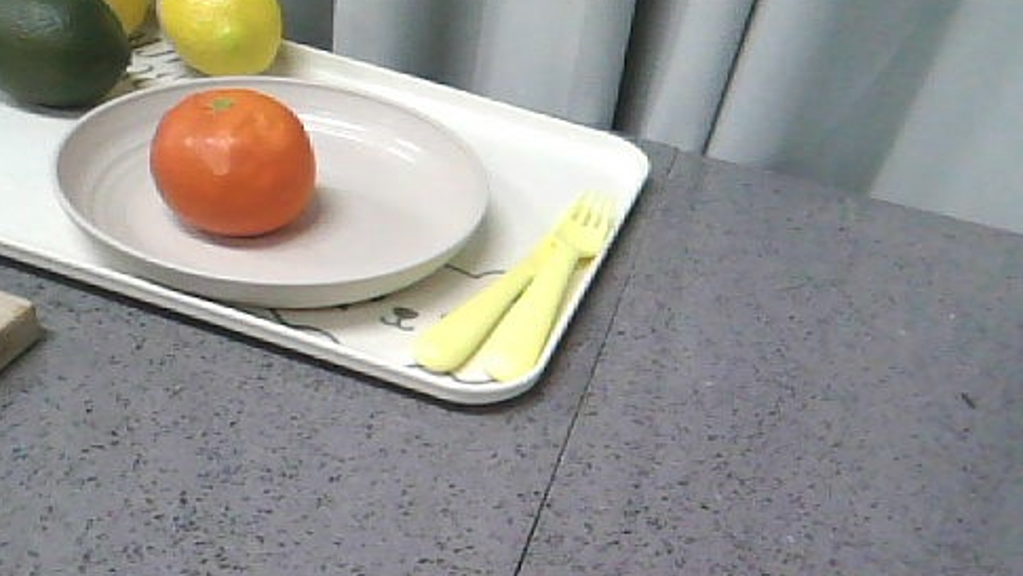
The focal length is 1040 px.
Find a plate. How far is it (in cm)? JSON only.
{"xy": [399, 201], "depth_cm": 53.9}
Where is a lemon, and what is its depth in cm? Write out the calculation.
Location: (218, 5)
Edge pixels: (159, 14), (281, 14)
Span in pixels = 281 - 159 = 122 px
Physical span ≈ 6.5 cm
Distance = focal length * physical span / span in pixels = 1040 * 6.5 / 122 = 55.4 cm
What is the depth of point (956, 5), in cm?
58.8
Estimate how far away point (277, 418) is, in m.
0.40
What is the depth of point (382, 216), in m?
0.52
